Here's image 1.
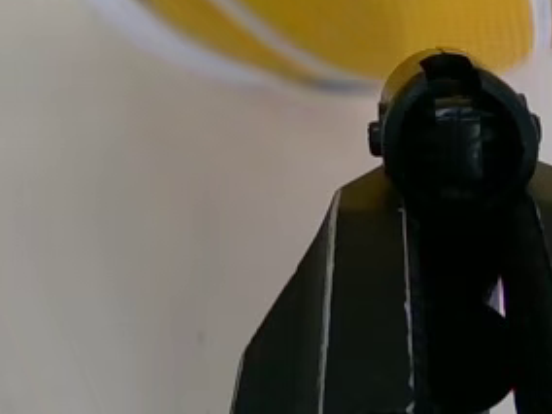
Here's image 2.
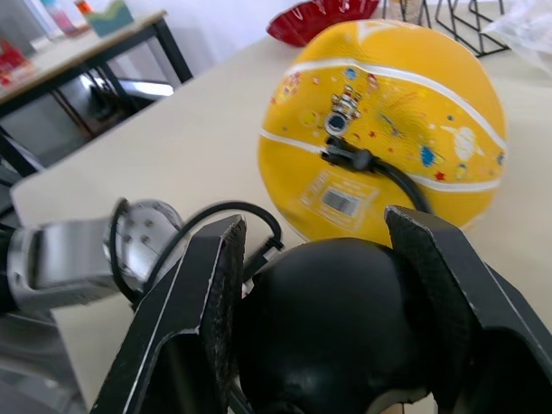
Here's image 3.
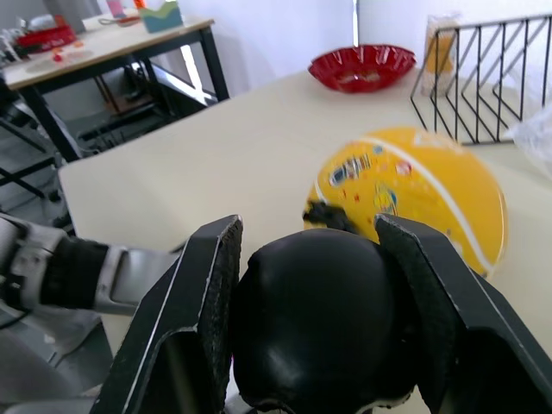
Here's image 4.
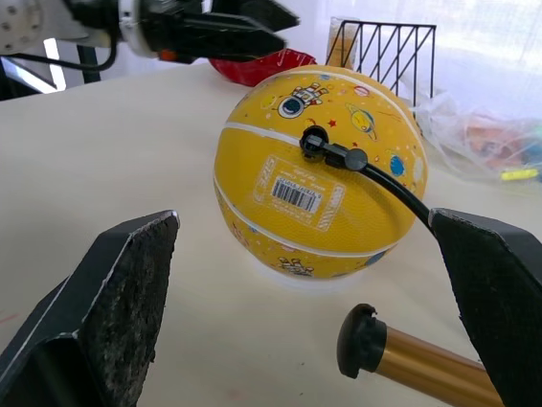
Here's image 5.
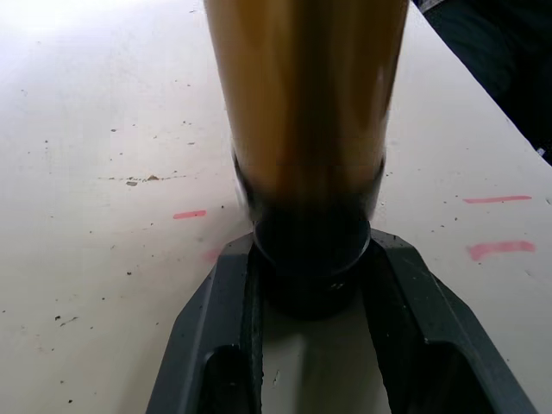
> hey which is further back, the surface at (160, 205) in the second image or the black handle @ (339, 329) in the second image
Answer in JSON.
{"estimate": "surface at (160, 205) in the second image"}
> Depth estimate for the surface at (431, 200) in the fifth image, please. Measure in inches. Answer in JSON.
{"estimate_in": 4.7}
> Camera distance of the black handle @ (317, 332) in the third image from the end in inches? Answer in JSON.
{"estimate_in": 2.7}
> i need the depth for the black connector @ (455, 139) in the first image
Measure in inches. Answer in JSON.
{"estimate_in": 3.2}
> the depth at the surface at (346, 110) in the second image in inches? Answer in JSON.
{"estimate_in": 9.5}
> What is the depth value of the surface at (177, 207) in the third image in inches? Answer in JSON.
{"estimate_in": 21.2}
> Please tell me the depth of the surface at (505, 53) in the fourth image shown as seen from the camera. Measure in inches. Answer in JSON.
{"estimate_in": 26.9}
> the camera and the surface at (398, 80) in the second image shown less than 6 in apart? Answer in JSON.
{"estimate": false}
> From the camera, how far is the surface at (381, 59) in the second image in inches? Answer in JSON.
{"estimate_in": 8.3}
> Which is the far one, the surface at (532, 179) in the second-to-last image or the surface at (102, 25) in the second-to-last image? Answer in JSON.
{"estimate": "surface at (532, 179) in the second-to-last image"}
